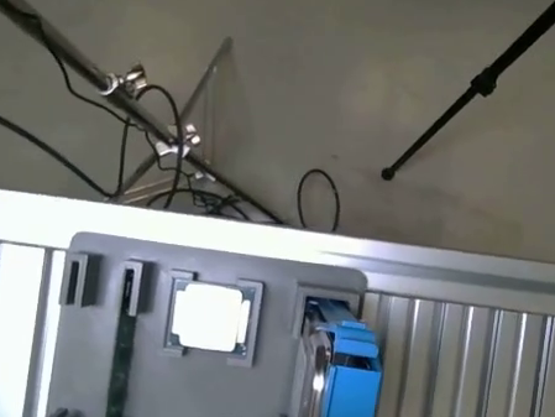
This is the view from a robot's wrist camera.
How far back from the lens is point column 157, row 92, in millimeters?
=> 1221 millimeters
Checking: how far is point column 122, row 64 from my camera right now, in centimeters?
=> 124 centimeters
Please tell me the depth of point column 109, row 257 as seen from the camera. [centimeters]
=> 34 centimeters
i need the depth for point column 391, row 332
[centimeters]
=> 34 centimeters
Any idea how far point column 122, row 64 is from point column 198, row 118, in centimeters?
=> 23 centimeters
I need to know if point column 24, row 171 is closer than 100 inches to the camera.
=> Yes
